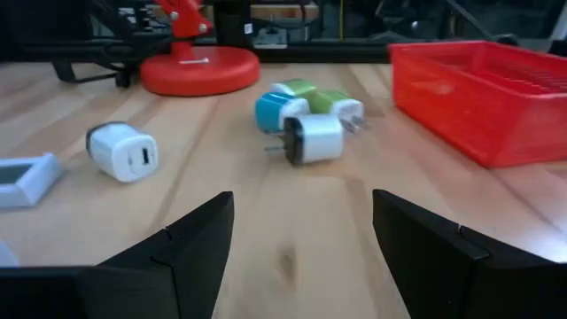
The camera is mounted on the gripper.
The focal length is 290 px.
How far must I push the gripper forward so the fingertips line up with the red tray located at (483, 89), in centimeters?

9.0 cm

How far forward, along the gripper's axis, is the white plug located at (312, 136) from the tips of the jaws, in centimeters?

8.5 cm

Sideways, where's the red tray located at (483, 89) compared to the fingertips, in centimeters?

right by 11.7 cm

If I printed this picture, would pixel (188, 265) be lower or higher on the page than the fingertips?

lower

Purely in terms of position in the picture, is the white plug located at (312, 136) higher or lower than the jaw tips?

higher

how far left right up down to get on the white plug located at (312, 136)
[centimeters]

right by 0.9 cm; up by 0.2 cm

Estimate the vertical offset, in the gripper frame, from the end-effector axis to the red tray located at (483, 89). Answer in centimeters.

up by 3.2 cm

